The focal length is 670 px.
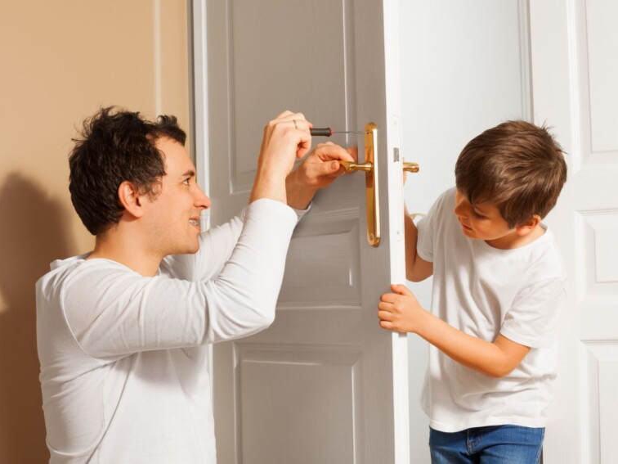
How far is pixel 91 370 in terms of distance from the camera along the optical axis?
47.4 inches

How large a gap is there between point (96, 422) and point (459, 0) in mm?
2337

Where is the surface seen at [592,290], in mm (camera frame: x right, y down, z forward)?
(748, 155, 1772)

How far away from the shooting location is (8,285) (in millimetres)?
1431

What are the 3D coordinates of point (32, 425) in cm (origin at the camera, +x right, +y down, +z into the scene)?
(-61, 43, 147)

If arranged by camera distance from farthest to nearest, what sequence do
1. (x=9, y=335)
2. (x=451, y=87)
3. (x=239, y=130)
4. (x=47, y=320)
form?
1. (x=451, y=87)
2. (x=239, y=130)
3. (x=9, y=335)
4. (x=47, y=320)

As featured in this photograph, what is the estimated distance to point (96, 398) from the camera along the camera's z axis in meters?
1.21

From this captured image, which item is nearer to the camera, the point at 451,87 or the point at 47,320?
the point at 47,320

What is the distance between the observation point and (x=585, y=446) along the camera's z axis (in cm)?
177

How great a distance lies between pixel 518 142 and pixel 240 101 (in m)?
0.73

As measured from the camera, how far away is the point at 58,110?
5.11ft

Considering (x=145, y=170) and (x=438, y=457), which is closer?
(x=145, y=170)

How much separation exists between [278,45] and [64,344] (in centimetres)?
86

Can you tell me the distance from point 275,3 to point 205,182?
0.54 meters

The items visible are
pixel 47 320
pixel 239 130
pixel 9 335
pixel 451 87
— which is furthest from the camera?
pixel 451 87

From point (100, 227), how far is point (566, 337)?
1.22m

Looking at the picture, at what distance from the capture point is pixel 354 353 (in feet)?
4.46

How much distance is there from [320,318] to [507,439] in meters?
0.54

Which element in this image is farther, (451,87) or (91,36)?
(451,87)

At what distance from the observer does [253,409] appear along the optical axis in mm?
1672

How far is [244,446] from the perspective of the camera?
1698 millimetres

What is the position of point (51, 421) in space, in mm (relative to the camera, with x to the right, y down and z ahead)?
(-481, 352, 1252)

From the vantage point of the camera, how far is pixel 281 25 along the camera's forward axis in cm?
162
